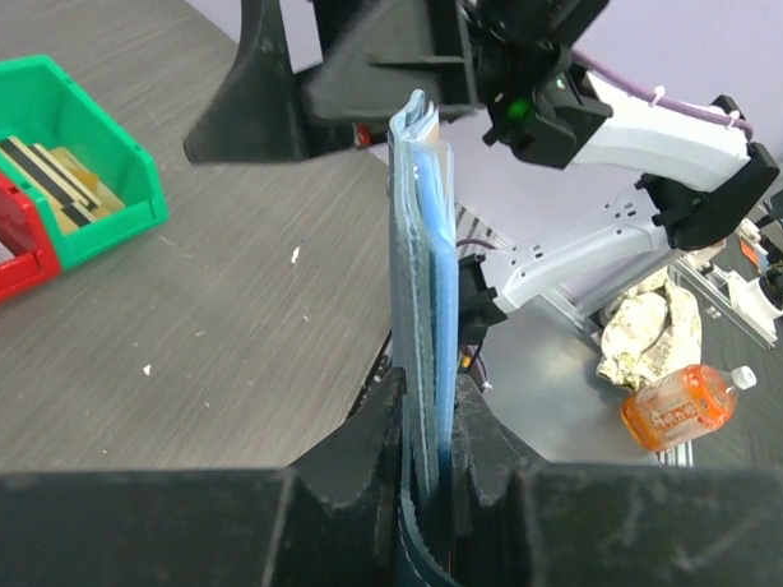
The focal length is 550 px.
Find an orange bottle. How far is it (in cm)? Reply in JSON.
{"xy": [679, 408], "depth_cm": 83.2}
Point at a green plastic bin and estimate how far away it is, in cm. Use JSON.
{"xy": [7, 98], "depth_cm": 50.8}
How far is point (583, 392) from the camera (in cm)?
88.4
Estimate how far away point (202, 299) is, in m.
0.58
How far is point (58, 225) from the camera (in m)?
0.47
